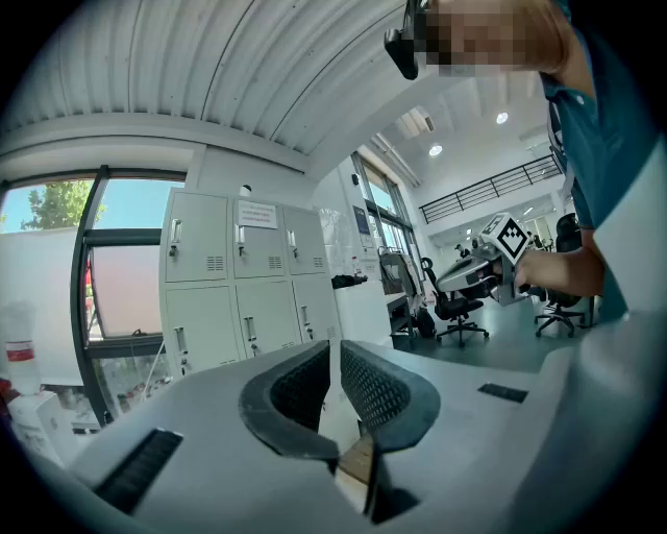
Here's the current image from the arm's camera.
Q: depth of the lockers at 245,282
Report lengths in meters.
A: 0.688 meters, roughly.
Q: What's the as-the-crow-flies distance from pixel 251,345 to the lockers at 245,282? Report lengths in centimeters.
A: That's roughly 29.7 centimeters.
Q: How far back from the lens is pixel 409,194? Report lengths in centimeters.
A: 567.6 centimeters from the camera.
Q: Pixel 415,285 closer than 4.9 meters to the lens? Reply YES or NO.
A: YES
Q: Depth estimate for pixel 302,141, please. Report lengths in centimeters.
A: Roughly 160.8 centimeters from the viewpoint.
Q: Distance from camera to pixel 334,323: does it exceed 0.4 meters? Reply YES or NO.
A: YES
